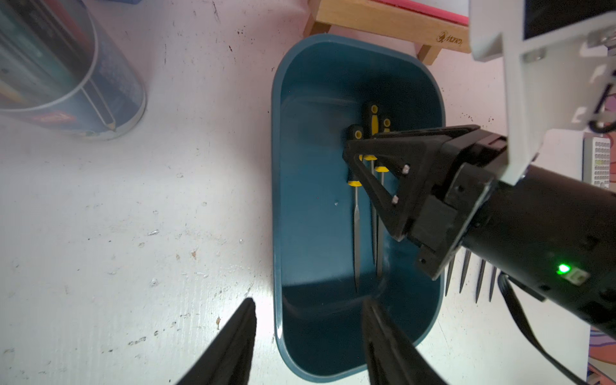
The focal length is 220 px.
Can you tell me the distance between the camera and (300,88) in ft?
0.681

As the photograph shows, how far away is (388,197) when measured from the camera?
0.512 ft

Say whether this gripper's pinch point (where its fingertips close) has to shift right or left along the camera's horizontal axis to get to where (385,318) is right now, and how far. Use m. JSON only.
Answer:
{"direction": "right", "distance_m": 0.028}

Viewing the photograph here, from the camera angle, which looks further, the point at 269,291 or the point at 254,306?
the point at 269,291

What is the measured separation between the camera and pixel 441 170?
0.120 meters

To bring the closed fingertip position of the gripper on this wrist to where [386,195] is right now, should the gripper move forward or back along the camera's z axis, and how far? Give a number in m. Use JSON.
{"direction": "forward", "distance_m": 0.063}

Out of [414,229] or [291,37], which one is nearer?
[414,229]

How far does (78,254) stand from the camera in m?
0.157

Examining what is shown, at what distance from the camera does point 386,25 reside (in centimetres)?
19.0

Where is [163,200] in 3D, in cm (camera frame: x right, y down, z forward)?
(-11.8, 0.8, 17.5)

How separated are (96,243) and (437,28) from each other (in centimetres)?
33.8

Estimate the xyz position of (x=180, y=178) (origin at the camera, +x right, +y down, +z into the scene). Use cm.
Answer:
(-10.7, -0.9, 17.9)

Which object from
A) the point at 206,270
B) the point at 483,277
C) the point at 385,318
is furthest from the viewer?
the point at 483,277

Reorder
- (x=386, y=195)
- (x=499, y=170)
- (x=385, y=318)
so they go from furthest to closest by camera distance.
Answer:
1. (x=386, y=195)
2. (x=499, y=170)
3. (x=385, y=318)

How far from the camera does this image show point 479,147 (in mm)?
122

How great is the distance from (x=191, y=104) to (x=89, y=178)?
9.0 centimetres

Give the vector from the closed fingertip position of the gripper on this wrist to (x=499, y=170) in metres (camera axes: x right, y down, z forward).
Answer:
(0.092, -0.059, 0.009)

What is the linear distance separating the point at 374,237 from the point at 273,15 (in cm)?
23.7

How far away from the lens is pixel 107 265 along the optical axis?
0.163m

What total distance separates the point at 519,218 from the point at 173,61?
0.253m

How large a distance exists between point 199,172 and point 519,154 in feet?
0.690

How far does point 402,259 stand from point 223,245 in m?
0.190

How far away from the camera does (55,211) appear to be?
15.2 centimetres

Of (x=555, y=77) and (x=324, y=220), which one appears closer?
(x=555, y=77)

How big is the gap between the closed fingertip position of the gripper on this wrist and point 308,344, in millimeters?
120

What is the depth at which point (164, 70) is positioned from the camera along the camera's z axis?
17.3 centimetres

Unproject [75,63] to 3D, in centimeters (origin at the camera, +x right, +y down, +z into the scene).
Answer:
(-10.4, -5.2, 9.6)
